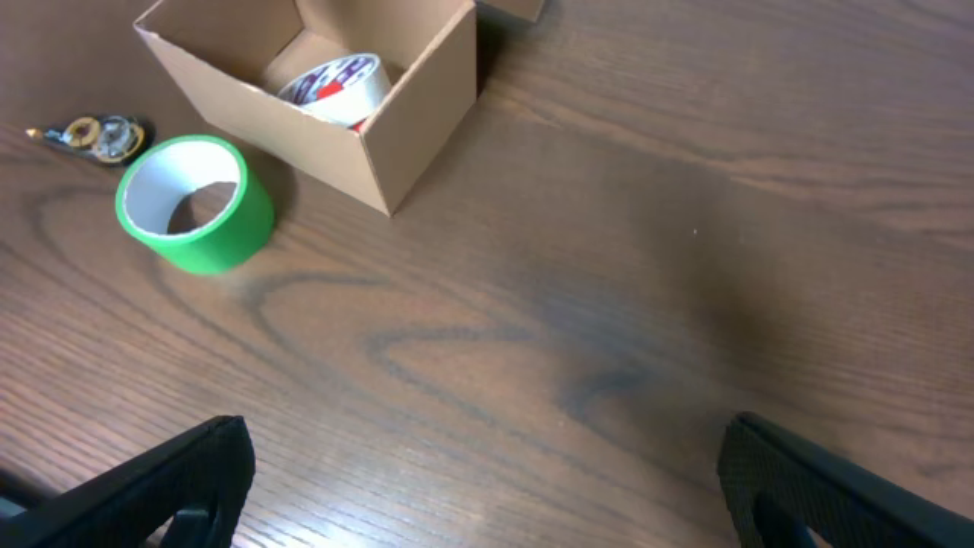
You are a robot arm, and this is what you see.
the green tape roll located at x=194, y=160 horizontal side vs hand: left
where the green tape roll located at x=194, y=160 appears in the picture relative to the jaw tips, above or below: above
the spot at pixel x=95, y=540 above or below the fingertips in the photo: below
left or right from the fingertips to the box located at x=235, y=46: left
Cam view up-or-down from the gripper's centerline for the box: up
